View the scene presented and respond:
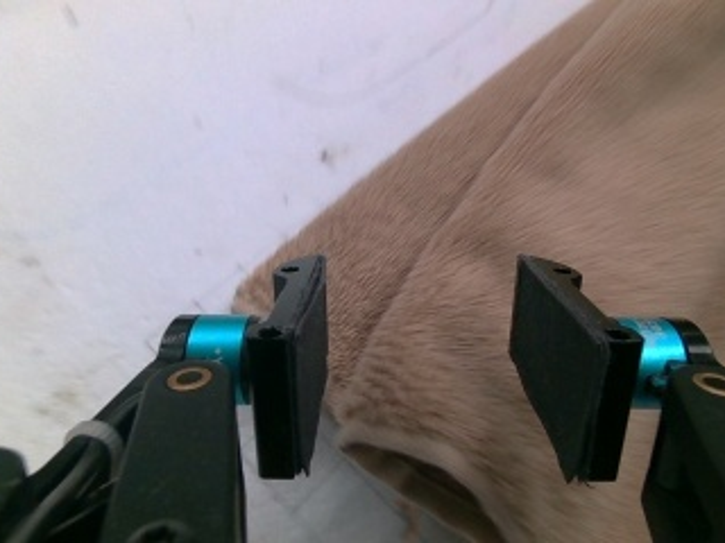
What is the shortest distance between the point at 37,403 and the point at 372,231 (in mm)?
118

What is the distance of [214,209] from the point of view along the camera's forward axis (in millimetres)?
187

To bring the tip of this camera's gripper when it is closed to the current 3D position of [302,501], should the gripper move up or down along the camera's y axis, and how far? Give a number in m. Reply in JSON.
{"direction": "down", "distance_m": 0.056}

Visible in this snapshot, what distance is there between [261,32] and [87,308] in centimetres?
15.9

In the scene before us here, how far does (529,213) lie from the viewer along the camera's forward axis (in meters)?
0.177

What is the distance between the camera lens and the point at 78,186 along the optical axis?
18.9 centimetres

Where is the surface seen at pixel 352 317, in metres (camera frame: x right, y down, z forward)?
(-0.003, 0.015, 0.160)

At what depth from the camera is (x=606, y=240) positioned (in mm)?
171

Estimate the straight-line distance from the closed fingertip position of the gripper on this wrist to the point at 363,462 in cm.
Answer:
4.8

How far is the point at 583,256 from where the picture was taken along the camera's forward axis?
0.169 meters

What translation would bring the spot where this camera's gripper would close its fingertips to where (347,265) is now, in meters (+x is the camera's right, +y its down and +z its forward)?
(-0.017, -0.009, 0.058)

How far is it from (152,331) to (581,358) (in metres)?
0.132

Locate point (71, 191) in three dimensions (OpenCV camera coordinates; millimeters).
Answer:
(-110, -30, 188)

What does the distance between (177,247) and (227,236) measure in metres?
0.018

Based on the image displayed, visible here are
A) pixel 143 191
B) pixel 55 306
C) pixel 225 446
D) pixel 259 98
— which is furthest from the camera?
pixel 259 98

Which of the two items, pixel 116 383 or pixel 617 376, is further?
pixel 116 383

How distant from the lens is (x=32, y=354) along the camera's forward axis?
0.506ft

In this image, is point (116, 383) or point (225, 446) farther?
point (116, 383)

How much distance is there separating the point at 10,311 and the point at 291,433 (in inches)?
5.30

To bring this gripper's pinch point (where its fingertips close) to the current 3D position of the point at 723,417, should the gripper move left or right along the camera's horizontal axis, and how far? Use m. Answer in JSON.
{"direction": "right", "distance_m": 0.033}

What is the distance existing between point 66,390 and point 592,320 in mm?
147

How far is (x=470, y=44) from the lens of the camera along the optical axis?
0.815 ft

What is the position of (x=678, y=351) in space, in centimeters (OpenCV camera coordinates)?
(5.0, 1.3, 7.6)

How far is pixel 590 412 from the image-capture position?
7.3cm

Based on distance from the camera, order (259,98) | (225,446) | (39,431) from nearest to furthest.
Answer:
1. (225,446)
2. (39,431)
3. (259,98)

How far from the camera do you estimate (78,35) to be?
23.5cm

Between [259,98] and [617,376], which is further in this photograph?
[259,98]
